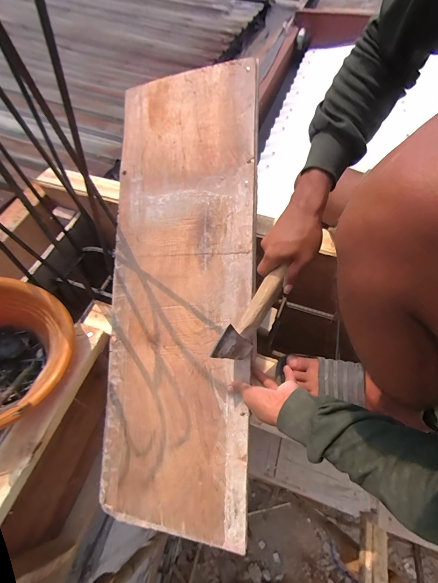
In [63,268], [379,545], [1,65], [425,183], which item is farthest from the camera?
[379,545]

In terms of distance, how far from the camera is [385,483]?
0.910 feet

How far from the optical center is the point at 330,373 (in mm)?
485

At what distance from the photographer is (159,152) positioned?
0.580 metres

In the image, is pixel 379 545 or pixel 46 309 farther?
pixel 379 545

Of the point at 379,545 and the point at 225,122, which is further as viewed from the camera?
the point at 379,545

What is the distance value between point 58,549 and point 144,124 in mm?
1068

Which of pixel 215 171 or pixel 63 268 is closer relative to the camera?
pixel 215 171

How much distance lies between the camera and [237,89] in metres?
0.543

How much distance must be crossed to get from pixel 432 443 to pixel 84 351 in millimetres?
566

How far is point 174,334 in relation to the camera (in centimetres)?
53.3

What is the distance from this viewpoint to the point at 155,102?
0.597m

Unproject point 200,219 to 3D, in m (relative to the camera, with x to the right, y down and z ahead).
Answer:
(-0.036, -0.140, 0.541)

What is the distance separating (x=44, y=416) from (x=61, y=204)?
1.920 ft

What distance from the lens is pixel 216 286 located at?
1.695 feet

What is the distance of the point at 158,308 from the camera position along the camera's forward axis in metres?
0.552

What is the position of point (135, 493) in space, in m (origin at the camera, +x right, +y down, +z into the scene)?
(-0.158, 0.383, 0.524)

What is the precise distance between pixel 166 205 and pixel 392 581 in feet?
3.925

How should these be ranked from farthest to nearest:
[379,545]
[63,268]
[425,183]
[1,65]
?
1. [379,545]
2. [63,268]
3. [1,65]
4. [425,183]

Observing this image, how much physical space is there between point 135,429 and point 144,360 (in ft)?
0.438

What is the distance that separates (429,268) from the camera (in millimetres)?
152

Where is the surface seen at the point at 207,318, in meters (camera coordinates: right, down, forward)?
(-0.021, 0.051, 0.513)

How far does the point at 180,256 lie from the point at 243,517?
0.460 meters
